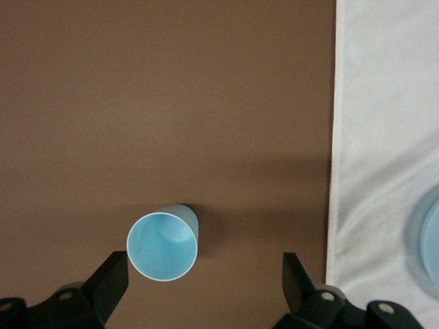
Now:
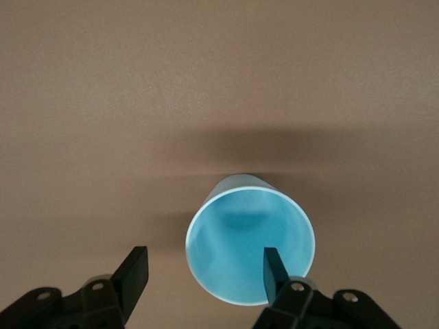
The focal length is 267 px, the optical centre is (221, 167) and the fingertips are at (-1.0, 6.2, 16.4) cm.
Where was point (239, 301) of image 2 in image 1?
[158, 278]
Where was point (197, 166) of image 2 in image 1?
[151, 198]
